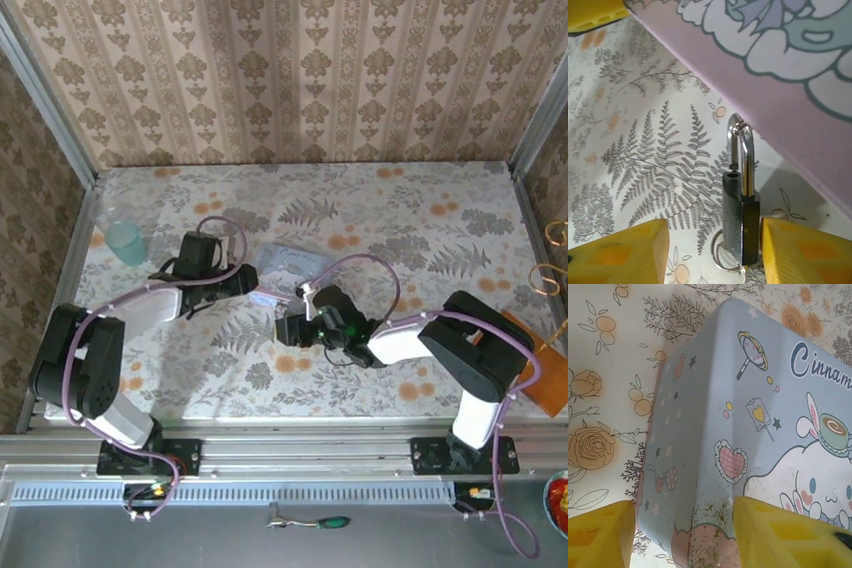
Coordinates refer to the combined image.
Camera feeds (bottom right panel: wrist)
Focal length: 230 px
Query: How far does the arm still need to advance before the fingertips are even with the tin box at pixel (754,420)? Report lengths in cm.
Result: approximately 3.0 cm
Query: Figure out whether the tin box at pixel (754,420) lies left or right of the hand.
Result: right
